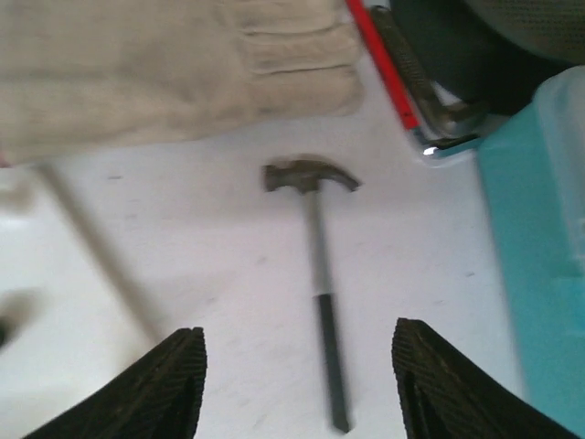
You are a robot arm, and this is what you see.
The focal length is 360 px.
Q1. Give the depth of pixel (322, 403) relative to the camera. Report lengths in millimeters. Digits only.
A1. 219

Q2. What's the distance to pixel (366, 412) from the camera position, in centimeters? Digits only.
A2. 22

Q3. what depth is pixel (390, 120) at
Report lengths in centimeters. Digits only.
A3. 27

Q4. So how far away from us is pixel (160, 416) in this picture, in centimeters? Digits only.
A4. 7

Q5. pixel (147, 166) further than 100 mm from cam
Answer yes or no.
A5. yes

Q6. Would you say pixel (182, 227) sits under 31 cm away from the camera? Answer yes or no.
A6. yes

